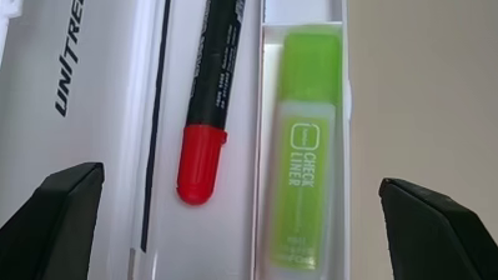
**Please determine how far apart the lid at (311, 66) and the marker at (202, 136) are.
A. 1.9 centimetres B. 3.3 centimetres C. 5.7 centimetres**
C.

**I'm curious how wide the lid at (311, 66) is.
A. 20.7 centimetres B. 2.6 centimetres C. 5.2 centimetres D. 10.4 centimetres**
B.

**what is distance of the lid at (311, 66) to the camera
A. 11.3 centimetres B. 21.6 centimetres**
B.

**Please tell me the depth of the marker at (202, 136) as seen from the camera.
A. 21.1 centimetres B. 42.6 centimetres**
A.

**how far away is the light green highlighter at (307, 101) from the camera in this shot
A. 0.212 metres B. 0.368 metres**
A.

